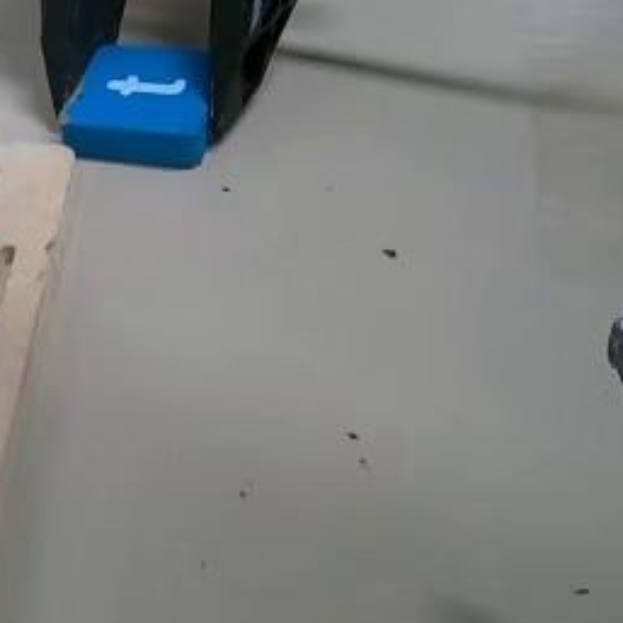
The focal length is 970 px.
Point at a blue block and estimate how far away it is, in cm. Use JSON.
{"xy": [139, 107], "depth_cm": 20.2}
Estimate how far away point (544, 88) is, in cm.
21.8
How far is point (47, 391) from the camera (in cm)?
16.1
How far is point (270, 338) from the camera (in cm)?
16.7
